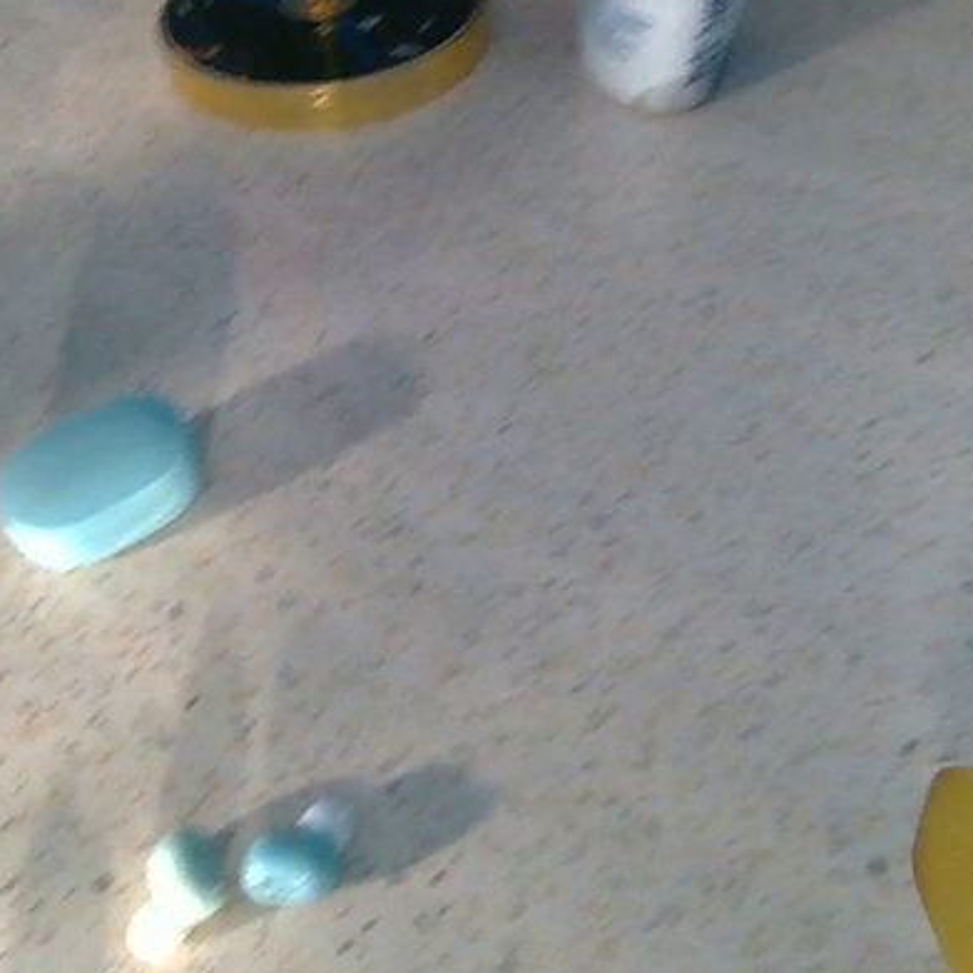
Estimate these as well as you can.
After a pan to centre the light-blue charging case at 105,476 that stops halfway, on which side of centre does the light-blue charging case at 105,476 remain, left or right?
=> left
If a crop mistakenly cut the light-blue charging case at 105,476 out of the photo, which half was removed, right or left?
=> left
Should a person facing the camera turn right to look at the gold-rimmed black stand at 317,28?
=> yes
